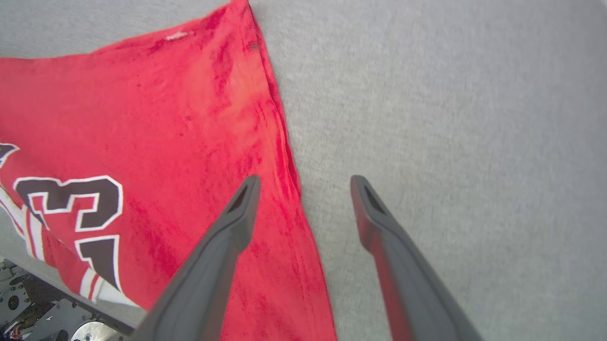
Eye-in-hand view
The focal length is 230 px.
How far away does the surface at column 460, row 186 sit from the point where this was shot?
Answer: That's 18.5 cm.
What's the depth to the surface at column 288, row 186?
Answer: The surface at column 288, row 186 sits about 18.7 cm away.
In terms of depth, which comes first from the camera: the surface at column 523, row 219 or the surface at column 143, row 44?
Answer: Closer: the surface at column 523, row 219
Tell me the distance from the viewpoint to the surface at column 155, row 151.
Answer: 19.2 cm.
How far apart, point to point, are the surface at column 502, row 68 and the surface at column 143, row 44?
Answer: Just about 34.4 cm.
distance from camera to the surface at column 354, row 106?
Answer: That's 20.3 cm.
